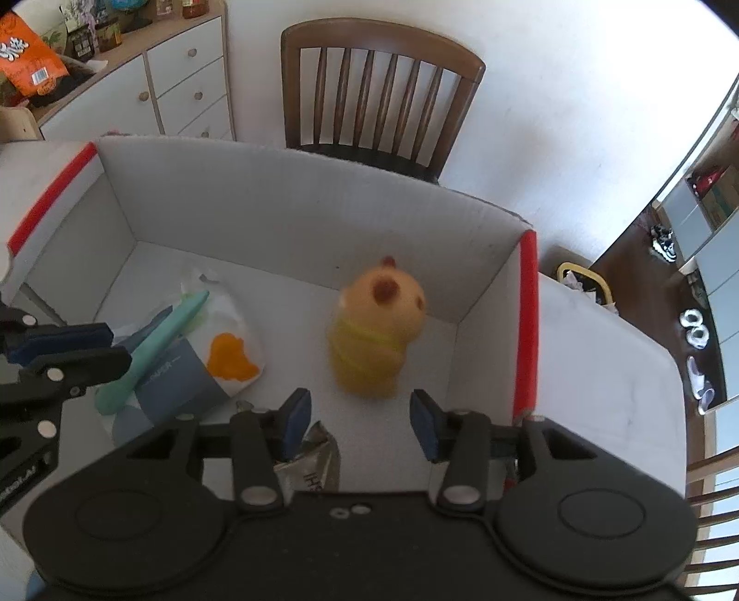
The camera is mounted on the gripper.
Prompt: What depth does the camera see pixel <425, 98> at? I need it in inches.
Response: That's 27.5 in.

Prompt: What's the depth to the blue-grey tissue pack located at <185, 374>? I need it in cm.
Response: The depth is 16.5 cm.

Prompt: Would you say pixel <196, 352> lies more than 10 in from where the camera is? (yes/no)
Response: No.

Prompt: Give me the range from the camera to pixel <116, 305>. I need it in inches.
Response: Maybe 8.6 in.

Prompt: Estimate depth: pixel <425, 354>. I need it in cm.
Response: The depth is 23.2 cm.

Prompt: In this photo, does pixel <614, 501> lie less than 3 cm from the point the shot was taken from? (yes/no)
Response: No.

